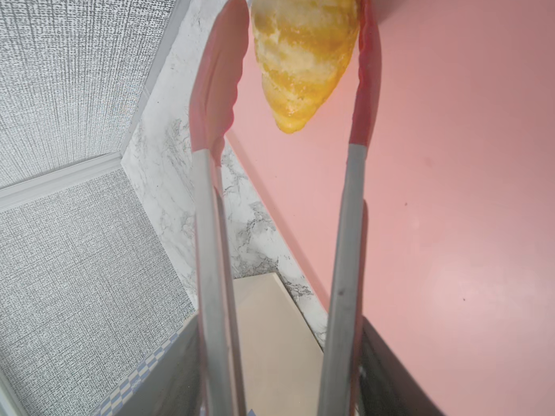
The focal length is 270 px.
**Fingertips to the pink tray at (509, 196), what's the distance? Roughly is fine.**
~5 inches.

